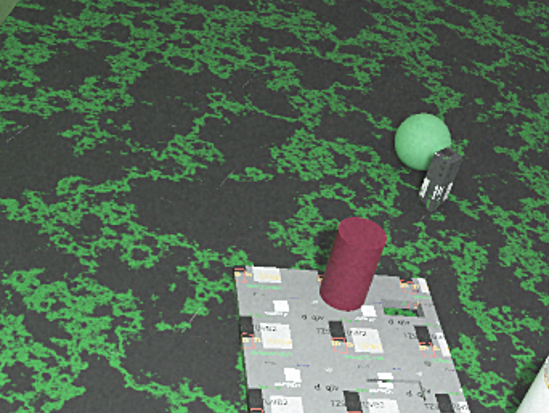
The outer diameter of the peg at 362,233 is 3.9 cm.
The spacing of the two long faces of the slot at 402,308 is 1.9 cm.
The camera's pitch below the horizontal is 36°.
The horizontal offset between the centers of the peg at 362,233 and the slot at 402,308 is 5.1 cm.
